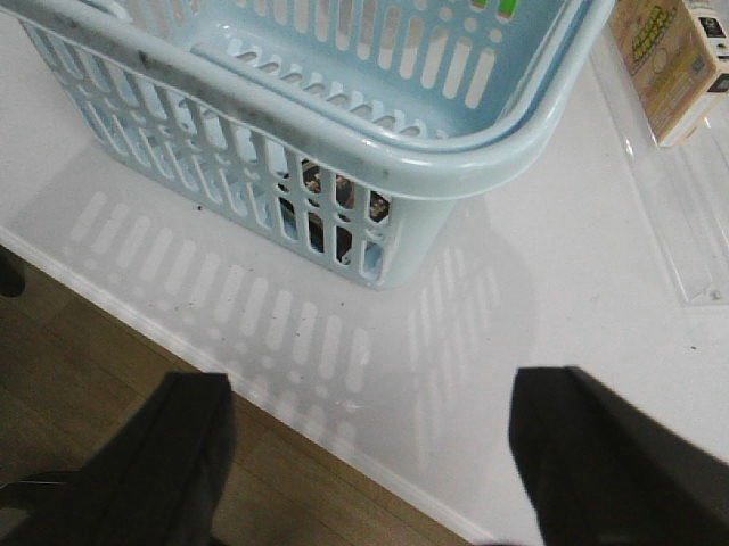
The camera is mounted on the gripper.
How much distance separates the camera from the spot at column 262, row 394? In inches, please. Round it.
14 inches
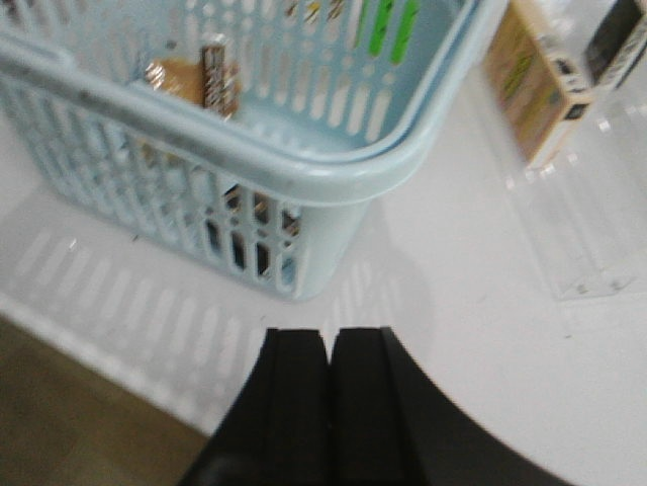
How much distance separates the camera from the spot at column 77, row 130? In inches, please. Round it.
12 inches
